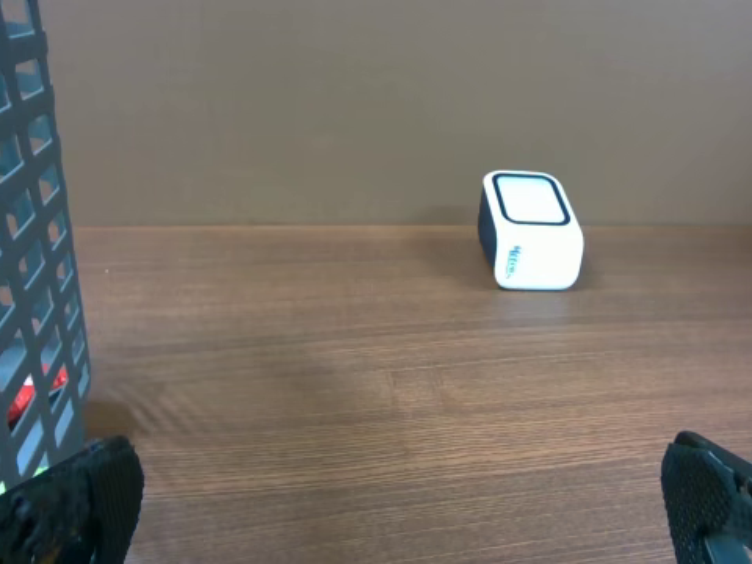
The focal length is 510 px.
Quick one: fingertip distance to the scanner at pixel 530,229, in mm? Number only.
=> 431
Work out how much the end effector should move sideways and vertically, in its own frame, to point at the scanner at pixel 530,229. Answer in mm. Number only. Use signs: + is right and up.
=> (121, -100)
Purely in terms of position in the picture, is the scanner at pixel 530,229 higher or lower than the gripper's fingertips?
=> higher
